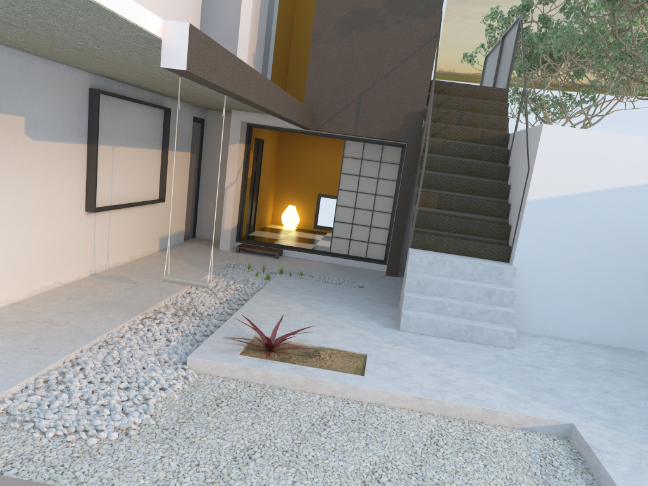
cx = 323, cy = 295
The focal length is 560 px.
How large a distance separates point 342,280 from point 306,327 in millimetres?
3064

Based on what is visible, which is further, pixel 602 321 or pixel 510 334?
pixel 602 321

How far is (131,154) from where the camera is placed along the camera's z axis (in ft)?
22.6

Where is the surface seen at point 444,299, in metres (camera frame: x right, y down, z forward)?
(1.27, 0.04, 5.88)

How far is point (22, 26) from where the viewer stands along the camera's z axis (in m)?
3.39

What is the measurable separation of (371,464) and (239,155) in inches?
258

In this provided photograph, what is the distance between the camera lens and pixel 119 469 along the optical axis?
9.57ft

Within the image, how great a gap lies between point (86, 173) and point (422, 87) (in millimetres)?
4654

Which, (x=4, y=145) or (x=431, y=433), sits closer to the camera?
(x=431, y=433)

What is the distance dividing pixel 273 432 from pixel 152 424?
29.2 inches

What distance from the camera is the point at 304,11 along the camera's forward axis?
11067 millimetres

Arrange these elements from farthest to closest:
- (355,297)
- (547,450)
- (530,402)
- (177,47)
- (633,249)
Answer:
(355,297) → (633,249) → (530,402) → (547,450) → (177,47)

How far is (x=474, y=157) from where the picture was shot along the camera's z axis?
7.31 meters

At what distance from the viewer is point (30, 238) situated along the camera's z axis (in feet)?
17.1

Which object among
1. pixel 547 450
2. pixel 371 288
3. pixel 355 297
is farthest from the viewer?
pixel 371 288

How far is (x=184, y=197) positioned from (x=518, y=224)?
527 centimetres

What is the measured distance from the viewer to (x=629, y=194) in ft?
19.3

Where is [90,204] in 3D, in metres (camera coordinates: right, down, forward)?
(-2.53, -0.99, 6.06)

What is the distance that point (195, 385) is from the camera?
13.3 feet

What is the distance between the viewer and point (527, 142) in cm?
636

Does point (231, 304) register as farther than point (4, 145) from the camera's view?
Yes

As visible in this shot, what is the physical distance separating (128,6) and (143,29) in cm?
19

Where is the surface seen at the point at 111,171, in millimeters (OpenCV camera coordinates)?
(-2466, -1444, 6471)
